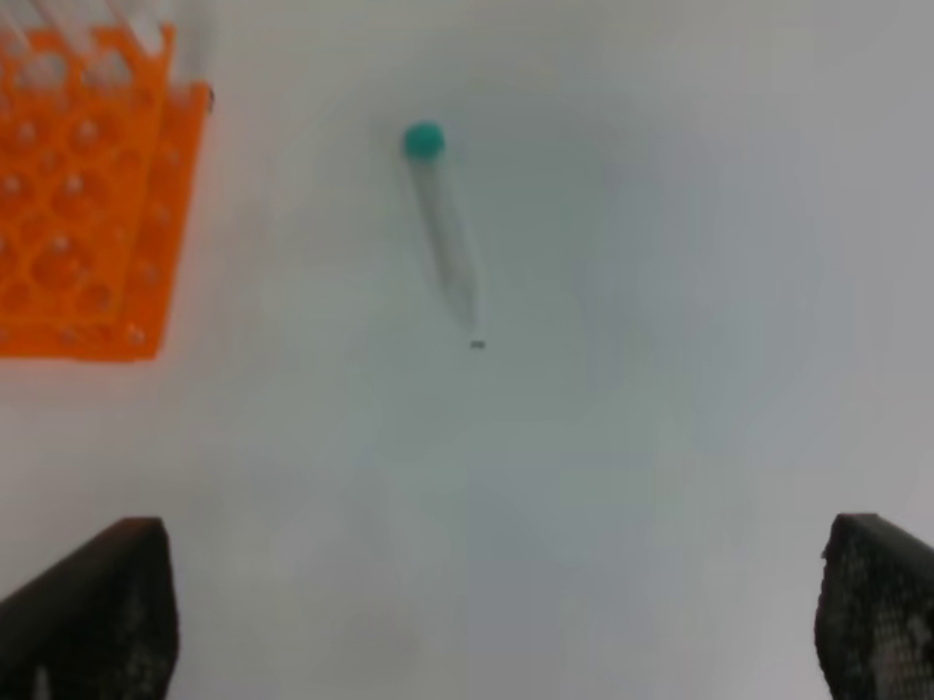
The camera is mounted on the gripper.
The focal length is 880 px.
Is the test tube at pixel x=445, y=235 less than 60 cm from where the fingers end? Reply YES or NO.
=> YES
